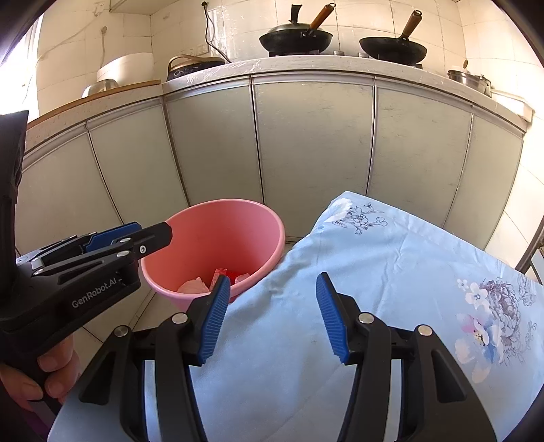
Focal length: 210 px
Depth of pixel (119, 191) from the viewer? 0.547 meters
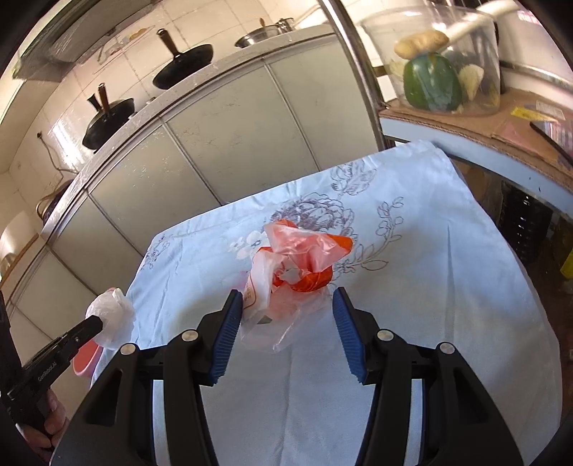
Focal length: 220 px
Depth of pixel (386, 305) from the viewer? 0.142 meters
